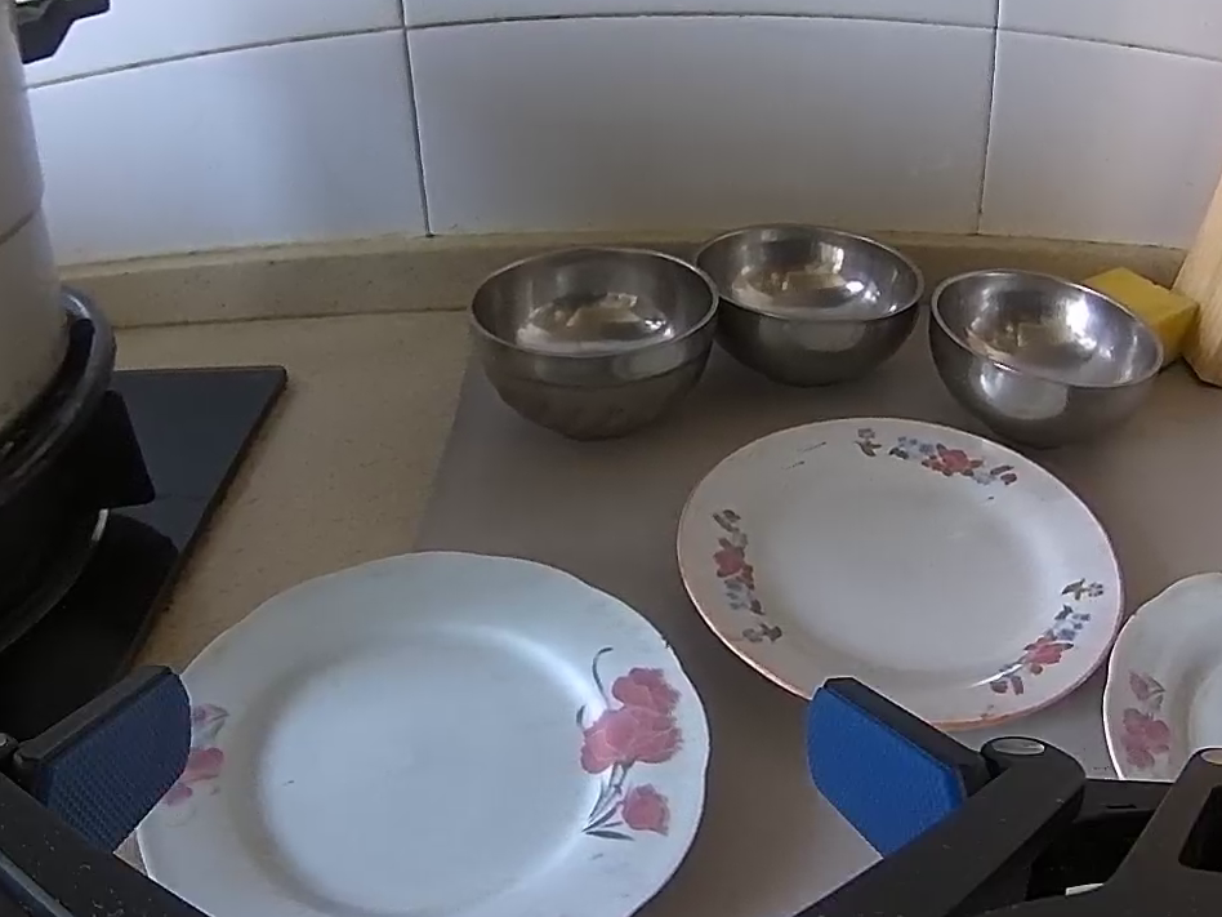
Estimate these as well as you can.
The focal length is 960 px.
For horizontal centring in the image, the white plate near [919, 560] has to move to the left.
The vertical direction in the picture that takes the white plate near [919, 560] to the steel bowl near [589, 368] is up.
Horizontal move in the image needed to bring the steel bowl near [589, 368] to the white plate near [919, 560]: right.
